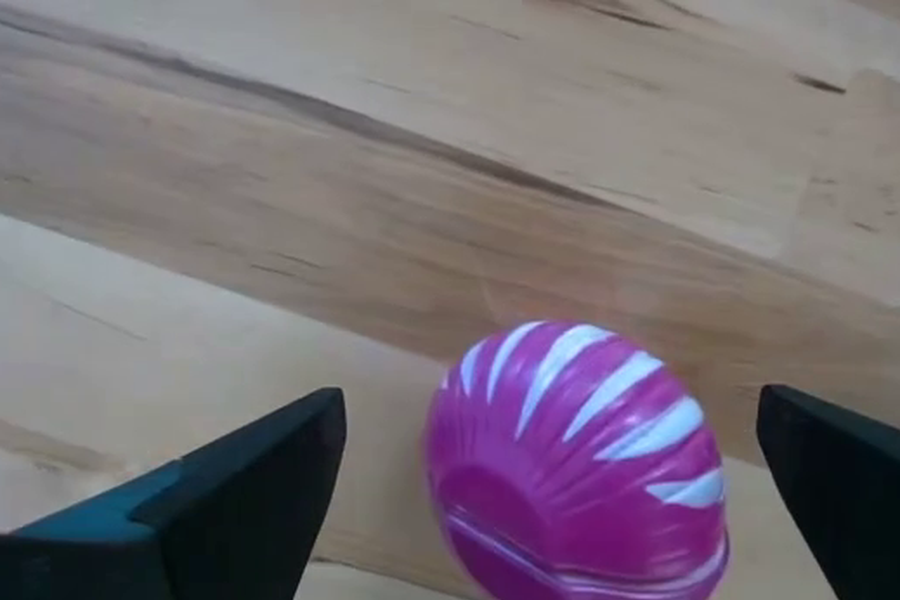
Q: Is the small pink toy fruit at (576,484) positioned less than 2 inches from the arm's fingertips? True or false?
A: true
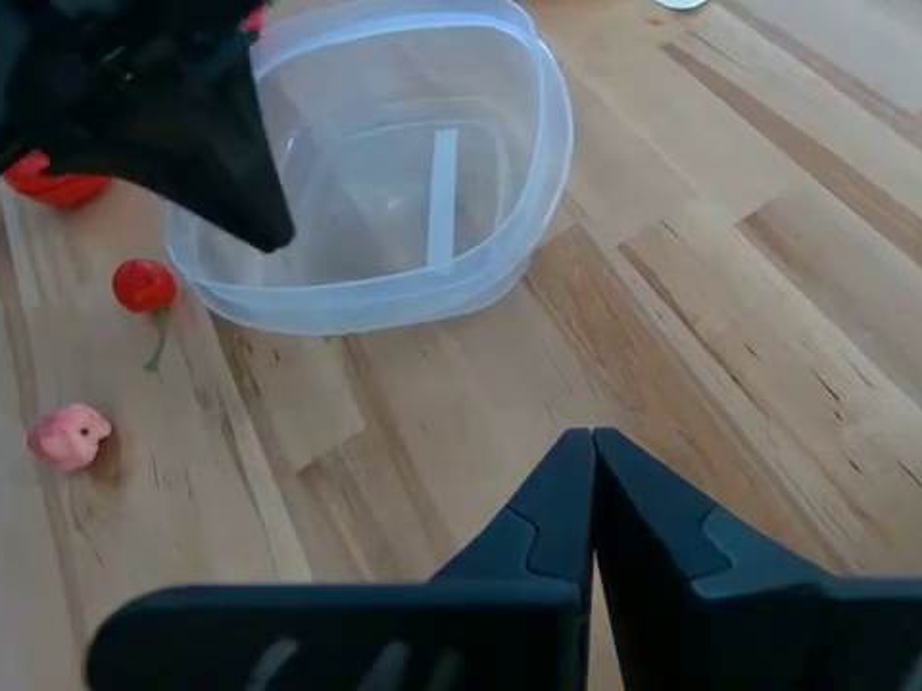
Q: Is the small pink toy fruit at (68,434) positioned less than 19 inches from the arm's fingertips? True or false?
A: true
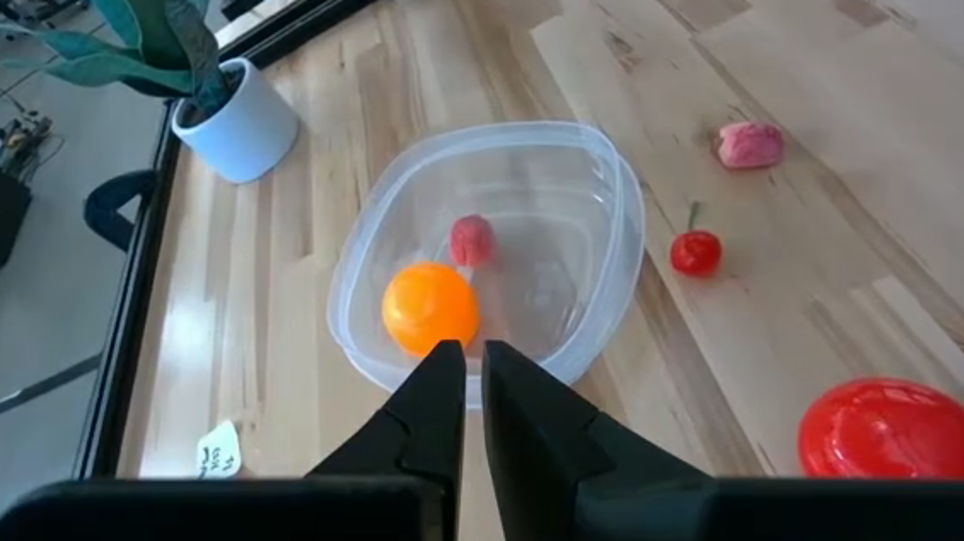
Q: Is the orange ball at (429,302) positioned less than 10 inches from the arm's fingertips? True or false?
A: true
